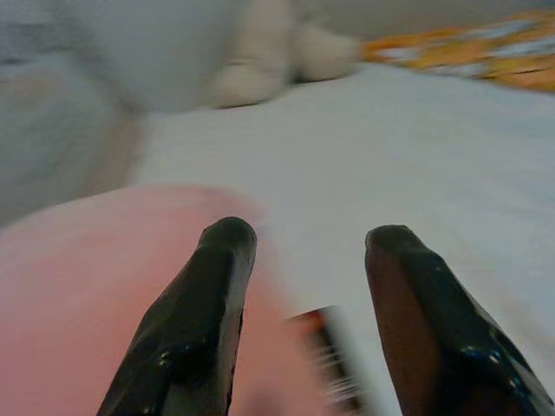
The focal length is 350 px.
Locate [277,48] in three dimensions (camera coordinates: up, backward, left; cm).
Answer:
(45.8, -99.2, 0.5)

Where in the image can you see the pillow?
[79,287]

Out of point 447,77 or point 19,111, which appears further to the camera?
point 447,77

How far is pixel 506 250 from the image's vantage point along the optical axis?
351mm

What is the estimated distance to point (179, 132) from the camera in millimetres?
913

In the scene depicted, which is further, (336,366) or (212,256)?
(336,366)

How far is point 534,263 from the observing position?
0.329 metres

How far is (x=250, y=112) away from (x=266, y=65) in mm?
171

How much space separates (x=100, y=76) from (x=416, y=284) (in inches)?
39.10

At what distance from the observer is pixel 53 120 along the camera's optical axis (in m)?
0.539

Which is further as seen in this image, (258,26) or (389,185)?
(258,26)

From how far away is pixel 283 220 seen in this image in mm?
468

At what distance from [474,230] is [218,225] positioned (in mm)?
369

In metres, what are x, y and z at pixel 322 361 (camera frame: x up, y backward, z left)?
(-0.116, -0.270, -0.033)

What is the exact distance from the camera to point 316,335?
289mm

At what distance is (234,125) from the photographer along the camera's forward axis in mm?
877

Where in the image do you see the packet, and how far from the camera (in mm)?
(325,355), 273 mm

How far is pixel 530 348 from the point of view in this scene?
0.259 m

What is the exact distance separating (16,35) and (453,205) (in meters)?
0.697
